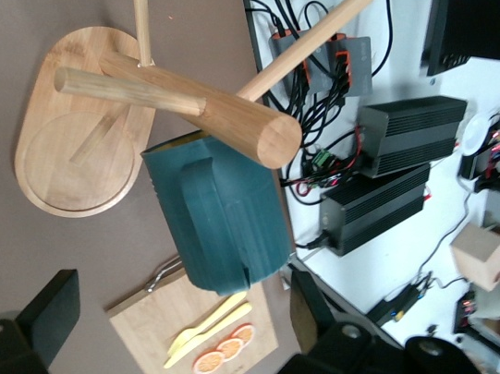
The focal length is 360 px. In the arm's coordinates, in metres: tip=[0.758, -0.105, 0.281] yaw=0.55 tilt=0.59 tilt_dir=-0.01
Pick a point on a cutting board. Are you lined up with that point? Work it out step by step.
Cutting board: pixel (81, 145)
Where the gripper would land: (70, 132)
Error right in the picture ≈ 0.008 m
Error up in the picture ≈ -0.014 m
Picture right, in the arm's axes = (cos(yaw), sin(yaw)) = (cos(0.55), sin(0.55)) = (0.853, 0.523)
Picture up, in the arm's axes = (-sin(yaw), cos(yaw)) = (-0.523, 0.853)
Move = error right * picture right + error up * picture up = 0.008 * (0.853, 0.523) + (-0.014) * (-0.523, 0.853) = (0.014, -0.008) m
Target = tip + move = (0.758, -0.105) + (0.014, -0.008) = (0.772, -0.113) m
Length of the move = sqrt(0.014^2 + (-0.008)^2) = 0.016 m
Lined up (within 0.02 m)? 0.016 < 0.02, so yes
